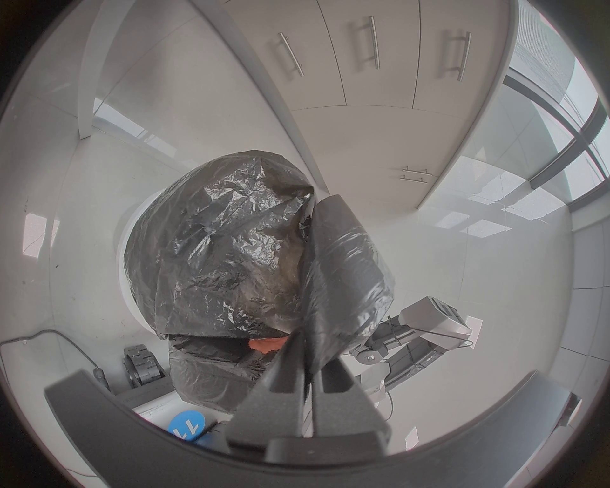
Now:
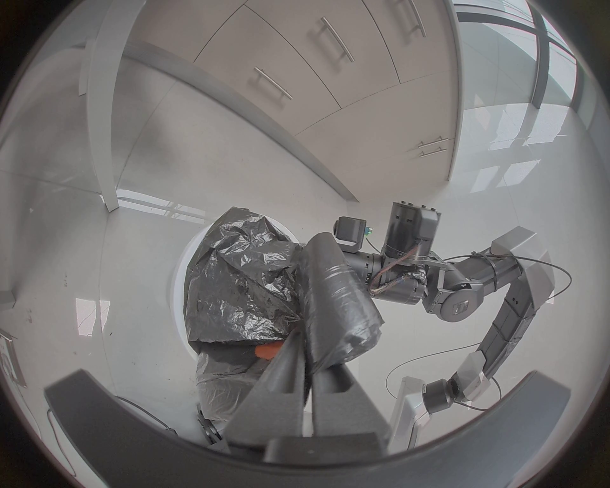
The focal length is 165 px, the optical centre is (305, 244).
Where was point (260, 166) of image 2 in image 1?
[246, 128]
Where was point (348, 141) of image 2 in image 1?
[340, 137]
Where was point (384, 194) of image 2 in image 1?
[353, 196]
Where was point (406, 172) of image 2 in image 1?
[381, 186]
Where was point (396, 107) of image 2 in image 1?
[398, 127]
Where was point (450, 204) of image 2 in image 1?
[411, 227]
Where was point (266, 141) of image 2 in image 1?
[262, 104]
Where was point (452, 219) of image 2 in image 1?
[406, 243]
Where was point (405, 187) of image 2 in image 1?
[376, 199]
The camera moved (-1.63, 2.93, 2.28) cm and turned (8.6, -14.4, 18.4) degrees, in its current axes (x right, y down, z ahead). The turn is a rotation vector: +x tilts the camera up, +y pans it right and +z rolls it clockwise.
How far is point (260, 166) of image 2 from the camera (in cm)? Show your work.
In image 1: (246, 128)
Lens distortion: too large to triangulate
Depth by eye ~ 60.2 cm
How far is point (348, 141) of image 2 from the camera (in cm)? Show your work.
In image 1: (340, 137)
Lens distortion: too large to triangulate
Depth by eye ~ 65.4 cm
